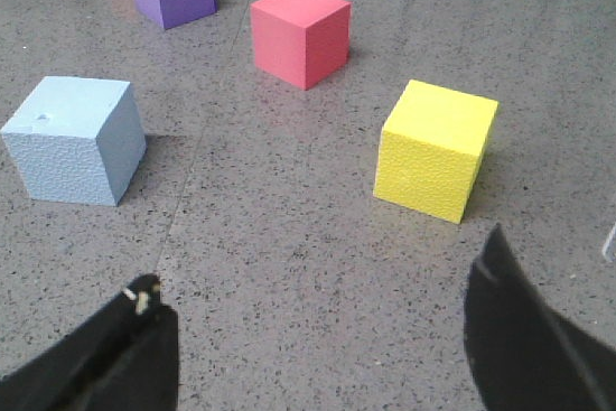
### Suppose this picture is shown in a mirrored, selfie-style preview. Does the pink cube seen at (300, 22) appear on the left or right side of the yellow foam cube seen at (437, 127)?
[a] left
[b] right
[b]

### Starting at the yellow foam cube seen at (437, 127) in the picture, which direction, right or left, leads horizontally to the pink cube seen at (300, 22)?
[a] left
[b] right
[a]

